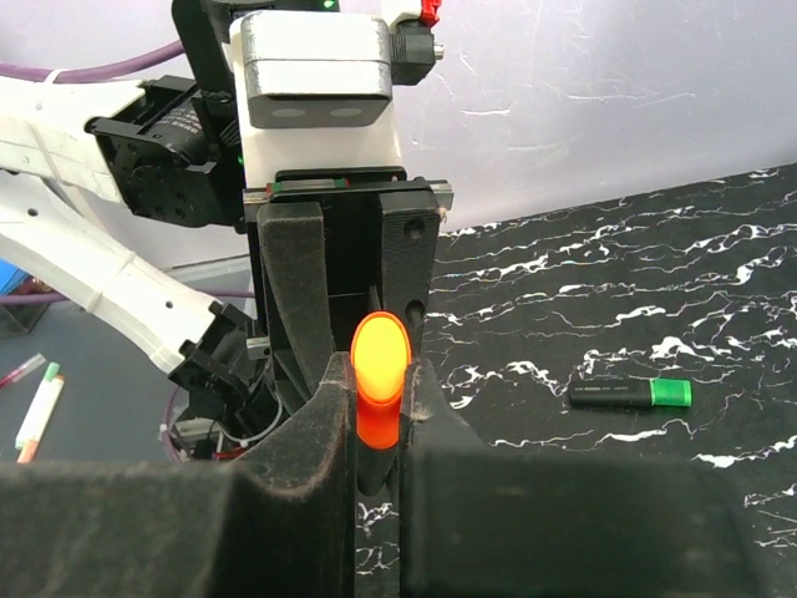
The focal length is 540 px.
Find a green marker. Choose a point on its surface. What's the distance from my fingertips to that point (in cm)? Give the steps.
Where the fingertips would meet: pixel (386, 368), depth ≈ 14.9 cm
Green marker: pixel (592, 393), depth ≈ 51.8 cm
Ahead = object depth - fingertip depth = 51.8 - 14.9 = 36.9 cm
Right of the fingertips ≈ 17.7 cm
Down from the fingertips ≈ 6.7 cm
Total distance = √(ahead² + right² + down²) = √(36.9² + 17.7² + 6.7²) = 41.5 cm
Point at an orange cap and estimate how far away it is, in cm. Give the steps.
Pixel: (380, 355)
Edge pixels: (380, 312), (380, 449)
Apparent size = 449 - 312 = 137 px
Actual size ≈ 3.4 cm
Depth = focal length × actual size / apparent size = 540 × 3.4 / 137 = 13.4 cm
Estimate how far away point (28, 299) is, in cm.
63.6
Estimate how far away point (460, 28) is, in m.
0.592
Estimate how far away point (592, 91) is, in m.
0.654
